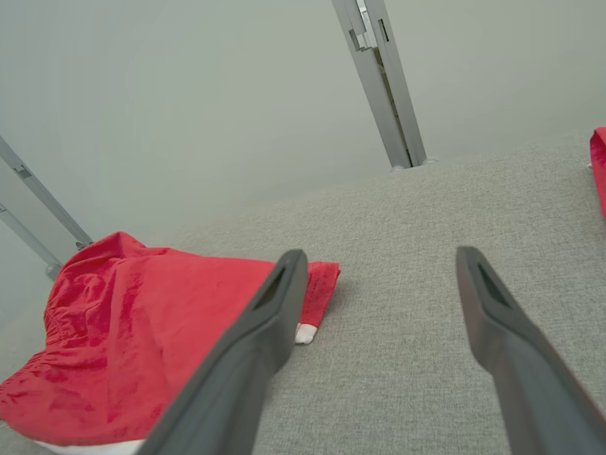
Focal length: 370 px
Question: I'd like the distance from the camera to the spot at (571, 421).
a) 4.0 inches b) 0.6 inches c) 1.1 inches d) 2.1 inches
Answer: d

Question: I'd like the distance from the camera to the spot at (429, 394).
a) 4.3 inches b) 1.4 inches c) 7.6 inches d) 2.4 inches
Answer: c

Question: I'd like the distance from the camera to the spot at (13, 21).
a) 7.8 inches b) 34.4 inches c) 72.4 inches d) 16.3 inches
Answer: b

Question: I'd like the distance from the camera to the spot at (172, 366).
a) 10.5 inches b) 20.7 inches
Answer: a

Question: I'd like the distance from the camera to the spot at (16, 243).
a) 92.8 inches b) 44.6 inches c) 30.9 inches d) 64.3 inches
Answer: b

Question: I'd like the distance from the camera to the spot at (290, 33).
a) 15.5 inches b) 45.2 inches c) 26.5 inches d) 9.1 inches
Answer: c

